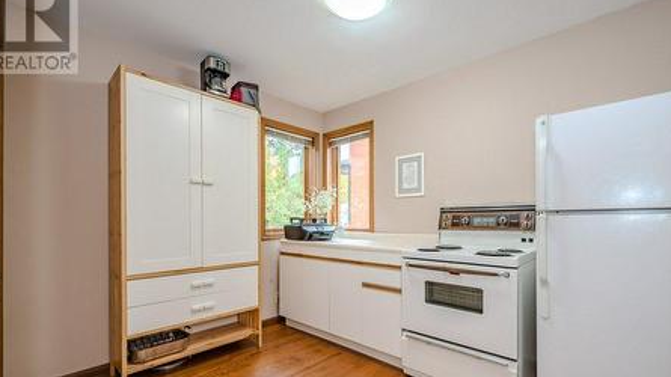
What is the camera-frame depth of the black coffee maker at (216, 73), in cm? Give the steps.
Edge pixels: (215, 55), (215, 94)
Physical size parallel to the image plane ≈ 30.9 cm
Size in the image = 94 - 55 = 39 px
Focal length ≈ 320 px
Distance = focal length × physical size / size in the image = 320 × 30.9 / 39 = 253.5 cm
